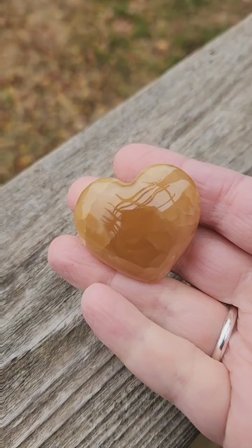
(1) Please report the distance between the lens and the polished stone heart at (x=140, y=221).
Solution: That's 22.1 cm.
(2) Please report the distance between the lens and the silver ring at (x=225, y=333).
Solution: That's 22.5 cm.
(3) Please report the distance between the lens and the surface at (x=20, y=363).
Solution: That's 23.0 cm.
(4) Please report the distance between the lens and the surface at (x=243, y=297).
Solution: That's 23.0 cm.
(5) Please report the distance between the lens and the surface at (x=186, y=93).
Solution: That's 28.3 cm.
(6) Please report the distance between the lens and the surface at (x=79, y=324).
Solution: That's 23.7 cm.
